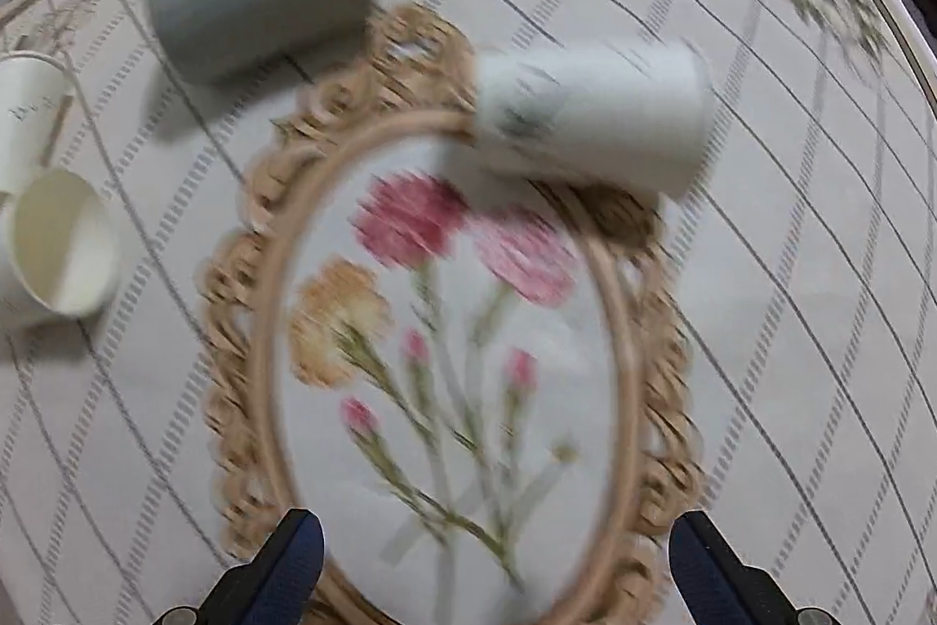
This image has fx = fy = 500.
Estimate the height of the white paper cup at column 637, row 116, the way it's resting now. In this pose, the height of the white paper cup at column 637, row 116 is 69 mm.
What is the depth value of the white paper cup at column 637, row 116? In camera coordinates, the white paper cup at column 637, row 116 has a depth of 154 mm.
